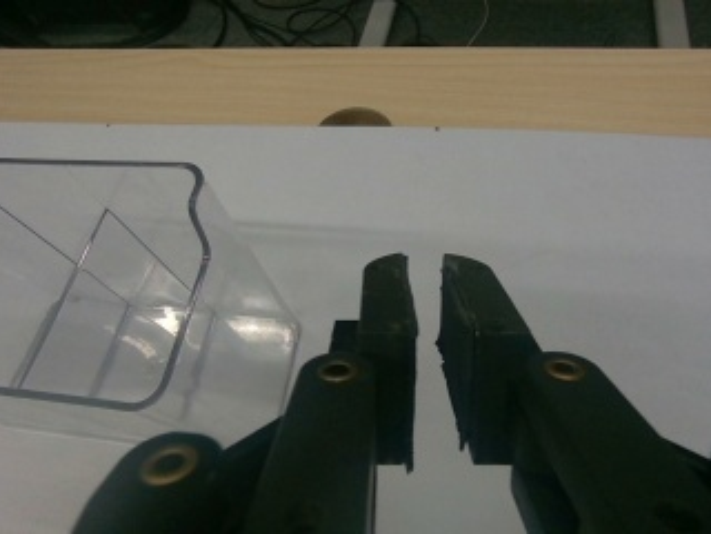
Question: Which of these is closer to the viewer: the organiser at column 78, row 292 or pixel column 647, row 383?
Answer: Looks like pixel column 647, row 383.

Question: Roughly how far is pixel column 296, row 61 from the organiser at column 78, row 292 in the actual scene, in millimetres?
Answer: approx 214 millimetres

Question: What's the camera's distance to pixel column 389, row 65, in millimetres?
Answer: The camera is 326 millimetres from pixel column 389, row 65.

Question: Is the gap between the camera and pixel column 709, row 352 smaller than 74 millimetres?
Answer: Nope

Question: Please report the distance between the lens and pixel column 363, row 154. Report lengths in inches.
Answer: About 10.1 inches from the camera.

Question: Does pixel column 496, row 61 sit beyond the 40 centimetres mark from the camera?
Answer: Nope

